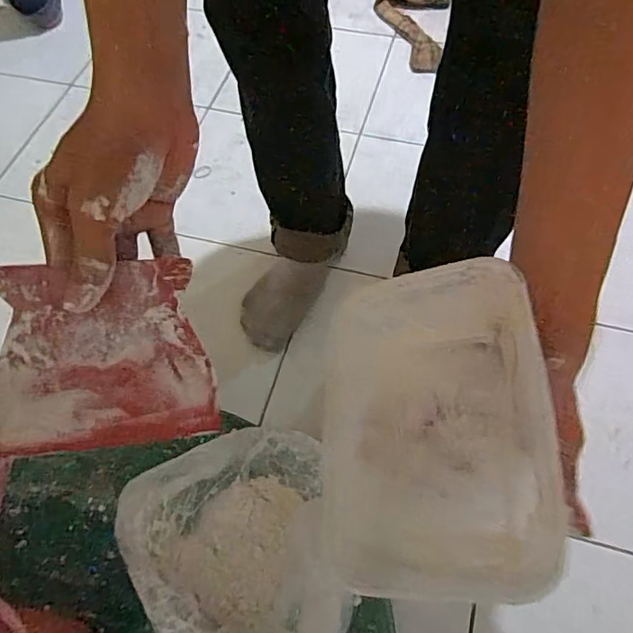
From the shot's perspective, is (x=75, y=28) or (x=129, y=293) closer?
(x=129, y=293)

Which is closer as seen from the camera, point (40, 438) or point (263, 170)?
point (40, 438)

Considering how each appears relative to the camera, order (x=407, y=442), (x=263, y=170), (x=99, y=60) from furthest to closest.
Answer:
(x=263, y=170), (x=407, y=442), (x=99, y=60)

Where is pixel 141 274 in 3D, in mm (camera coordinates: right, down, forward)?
(-102, -25, 299)

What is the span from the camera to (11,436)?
0.928 ft

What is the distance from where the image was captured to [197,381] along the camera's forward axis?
31.0 centimetres

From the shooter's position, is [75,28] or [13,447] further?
[75,28]

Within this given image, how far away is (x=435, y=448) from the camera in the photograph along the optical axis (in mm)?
300

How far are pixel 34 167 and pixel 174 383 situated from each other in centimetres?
91.3

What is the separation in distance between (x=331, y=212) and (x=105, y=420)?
0.451 metres

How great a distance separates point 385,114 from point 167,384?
88.3 centimetres

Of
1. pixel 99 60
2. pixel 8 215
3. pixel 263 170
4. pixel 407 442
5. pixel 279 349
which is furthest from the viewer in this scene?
pixel 8 215

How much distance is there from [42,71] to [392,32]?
0.777 m

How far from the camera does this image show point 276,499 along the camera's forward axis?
36.9 centimetres

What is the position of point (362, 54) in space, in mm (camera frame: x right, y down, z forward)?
(101, -576, 1138)

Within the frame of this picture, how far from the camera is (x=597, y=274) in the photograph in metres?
0.300

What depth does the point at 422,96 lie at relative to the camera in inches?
40.76

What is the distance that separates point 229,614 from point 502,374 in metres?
0.228

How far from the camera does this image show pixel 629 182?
0.285m

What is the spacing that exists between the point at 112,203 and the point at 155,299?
0.064 metres

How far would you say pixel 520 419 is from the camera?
28.3cm

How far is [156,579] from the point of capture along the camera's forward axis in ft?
0.940

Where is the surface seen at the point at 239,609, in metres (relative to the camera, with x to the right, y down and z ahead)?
(-0.050, 0.188, 0.325)
